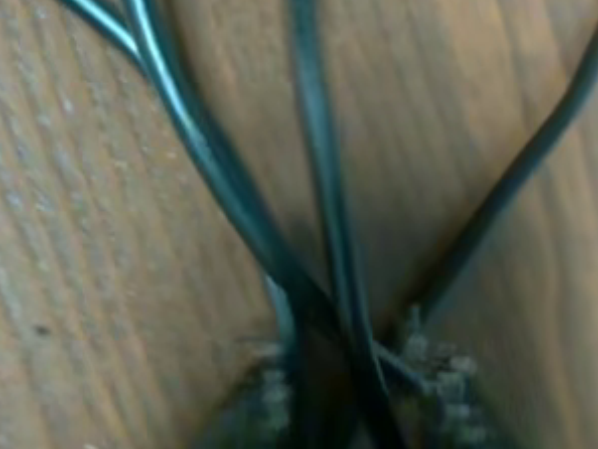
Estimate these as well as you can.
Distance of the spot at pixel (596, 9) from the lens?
141 mm
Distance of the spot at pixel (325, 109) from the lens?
109 mm
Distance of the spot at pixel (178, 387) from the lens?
96 mm
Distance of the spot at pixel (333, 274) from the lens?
107 mm
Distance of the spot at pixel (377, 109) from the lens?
114 mm
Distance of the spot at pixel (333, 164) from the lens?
109 mm
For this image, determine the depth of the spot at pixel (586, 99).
137 mm
